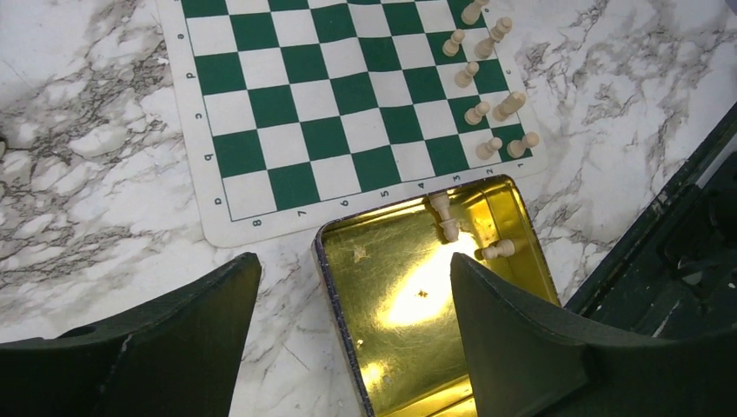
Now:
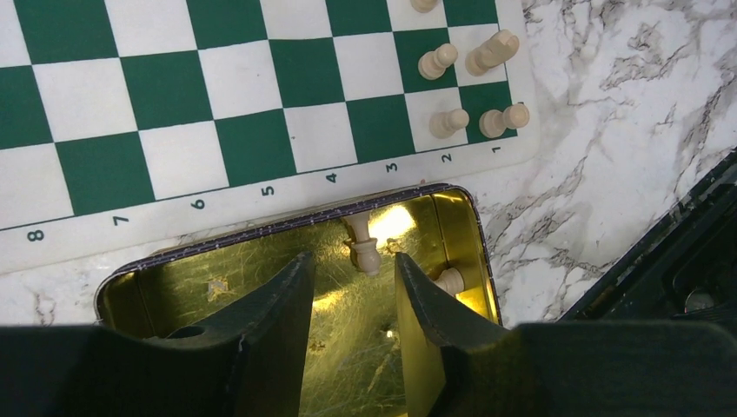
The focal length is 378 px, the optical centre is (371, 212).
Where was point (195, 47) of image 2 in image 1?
[338, 114]
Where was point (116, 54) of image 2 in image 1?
[297, 120]
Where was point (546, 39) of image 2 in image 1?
[540, 97]
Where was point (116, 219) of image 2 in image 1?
[299, 212]
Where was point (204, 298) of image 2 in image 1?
[352, 260]
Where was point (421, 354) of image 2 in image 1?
on the gripper
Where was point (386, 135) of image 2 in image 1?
[450, 158]
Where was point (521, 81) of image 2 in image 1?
[529, 122]
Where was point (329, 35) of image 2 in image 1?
[411, 103]
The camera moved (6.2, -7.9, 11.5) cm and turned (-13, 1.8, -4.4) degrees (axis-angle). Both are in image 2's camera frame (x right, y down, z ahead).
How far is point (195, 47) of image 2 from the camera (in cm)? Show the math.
In image 1: (338, 114)
Lens distortion: small
Corrected for the turn = (338, 114) rotated by (13, -1.8, 4.4) degrees = (334, 11)
Disparity in x = 334 − 195 = 139 px
Pixels from centre = 334 − 371 = -37 px
Depth = (focal length × move right − pixels from centre × move ahead) / disparity = (378 × 6.2 − (-37) × 11.5) / 139 = (2343.6 − (-425.5)) / 139 = 2769.1 / 139 = 19.9 cm
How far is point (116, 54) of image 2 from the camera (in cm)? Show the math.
In image 1: (297, 120)
Lens distortion: small
Corrected for the turn = (297, 120) rotated by (13, -1.8, 4.4) degrees = (289, 14)
Disparity in x = 289 − 116 = 173 px
Pixels from centre = 289 − 371 = -82 px
Depth = (focal length × move right − pixels from centre × move ahead) / disparity = (378 × 6.2 − (-82) × 11.5) / 173 = (2343.6 − (-943)) / 173 = 3286.6 / 173 = 19.0 cm
